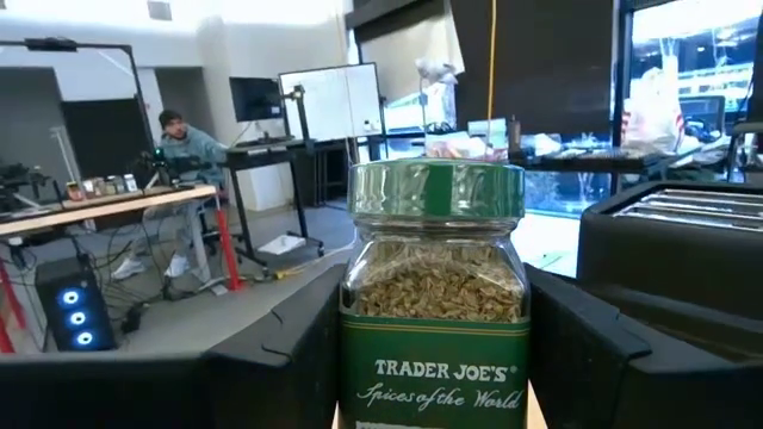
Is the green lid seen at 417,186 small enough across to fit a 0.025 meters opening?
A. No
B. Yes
B
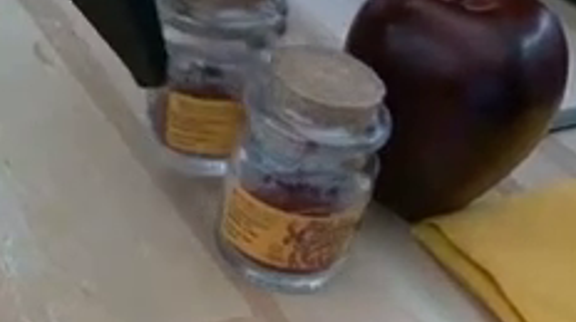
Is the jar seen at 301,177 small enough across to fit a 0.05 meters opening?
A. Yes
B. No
A
